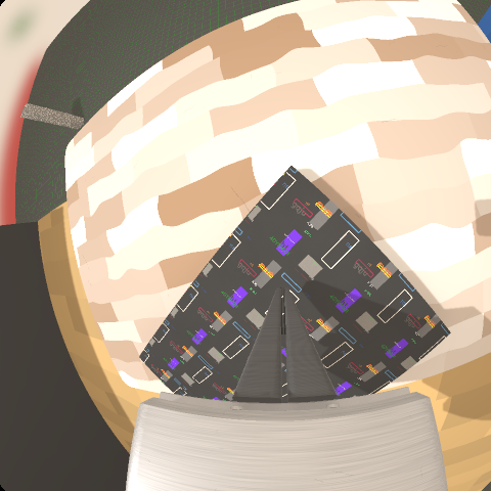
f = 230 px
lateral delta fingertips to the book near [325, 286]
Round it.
3 cm right
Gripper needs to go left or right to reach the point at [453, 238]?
Right
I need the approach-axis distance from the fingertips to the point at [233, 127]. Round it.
9 cm
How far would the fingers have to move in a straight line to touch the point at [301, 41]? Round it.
19 cm
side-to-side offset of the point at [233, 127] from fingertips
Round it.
4 cm left
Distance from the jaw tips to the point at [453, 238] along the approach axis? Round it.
2 cm
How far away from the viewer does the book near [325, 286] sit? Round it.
14 cm
